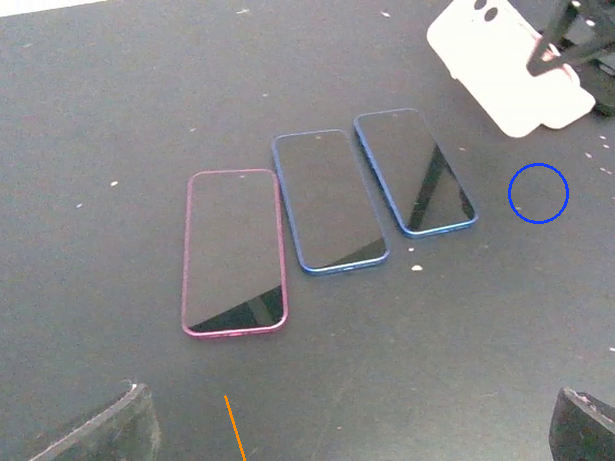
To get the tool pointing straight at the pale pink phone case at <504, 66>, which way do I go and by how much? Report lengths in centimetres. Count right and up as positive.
14.5, 6.7

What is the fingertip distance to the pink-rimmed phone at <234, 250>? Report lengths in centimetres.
25.9

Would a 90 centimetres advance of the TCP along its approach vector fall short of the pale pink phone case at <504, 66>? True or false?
False

